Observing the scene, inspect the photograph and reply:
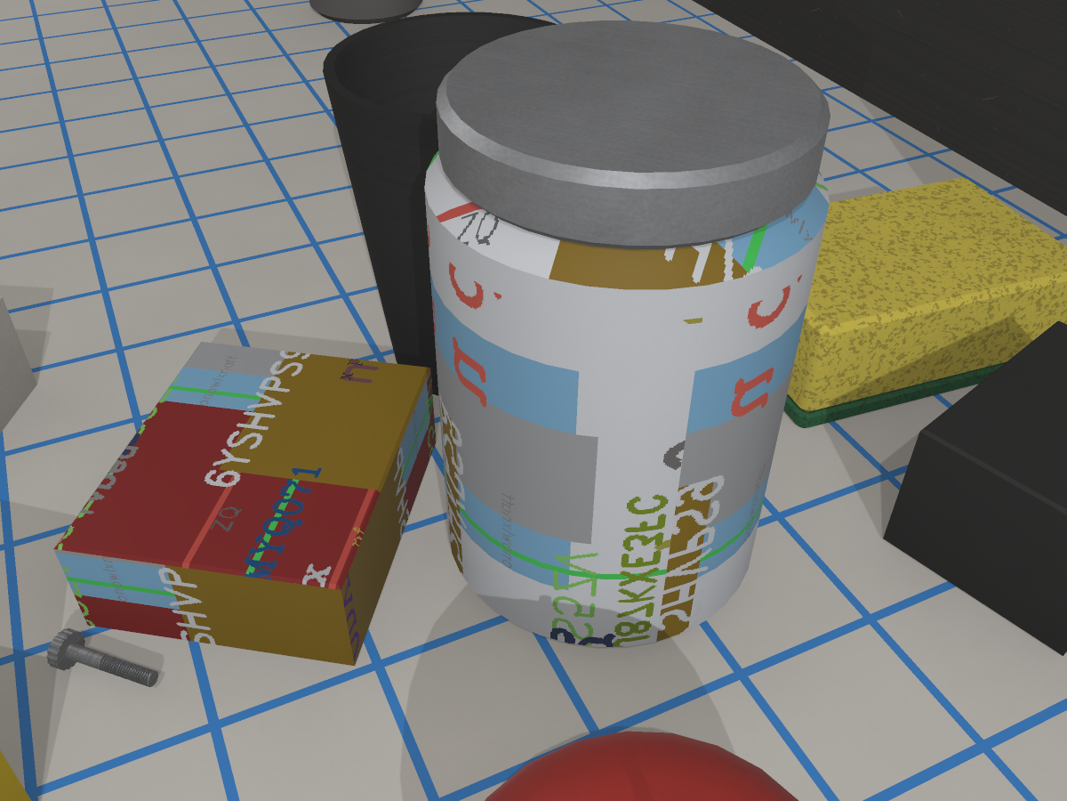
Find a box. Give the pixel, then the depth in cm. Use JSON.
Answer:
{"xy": [257, 504], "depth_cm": 24.6}

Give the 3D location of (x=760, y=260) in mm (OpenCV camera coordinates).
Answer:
(41, -26, 182)

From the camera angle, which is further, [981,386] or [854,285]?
[854,285]

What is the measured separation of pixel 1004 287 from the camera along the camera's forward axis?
0.308m

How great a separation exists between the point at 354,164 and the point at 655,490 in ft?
0.433

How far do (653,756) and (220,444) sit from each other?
151 mm

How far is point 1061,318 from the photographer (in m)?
0.325

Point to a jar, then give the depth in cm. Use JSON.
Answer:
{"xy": [617, 315], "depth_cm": 18.1}

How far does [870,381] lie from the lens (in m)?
0.310

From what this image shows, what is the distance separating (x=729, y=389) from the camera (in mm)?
198

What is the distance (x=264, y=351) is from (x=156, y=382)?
0.059 m

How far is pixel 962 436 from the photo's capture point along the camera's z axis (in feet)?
0.821

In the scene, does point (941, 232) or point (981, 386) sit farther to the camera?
point (941, 232)

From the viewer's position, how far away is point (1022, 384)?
0.266 metres

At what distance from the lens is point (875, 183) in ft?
1.444

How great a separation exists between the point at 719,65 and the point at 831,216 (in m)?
0.150

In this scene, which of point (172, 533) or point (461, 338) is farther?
point (172, 533)

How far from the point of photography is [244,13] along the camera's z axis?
0.597 m

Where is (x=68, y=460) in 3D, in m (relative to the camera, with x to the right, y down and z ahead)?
(-0.140, 0.018, 0.301)
